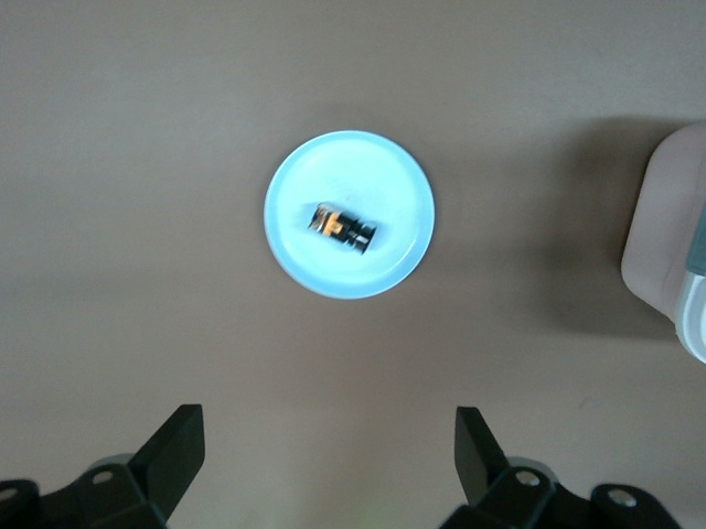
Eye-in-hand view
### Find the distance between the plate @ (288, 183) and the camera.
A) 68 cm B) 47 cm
B

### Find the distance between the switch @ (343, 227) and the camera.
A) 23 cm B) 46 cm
B

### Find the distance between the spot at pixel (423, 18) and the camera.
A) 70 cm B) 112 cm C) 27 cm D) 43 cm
D

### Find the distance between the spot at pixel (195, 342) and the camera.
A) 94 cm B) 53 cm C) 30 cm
B

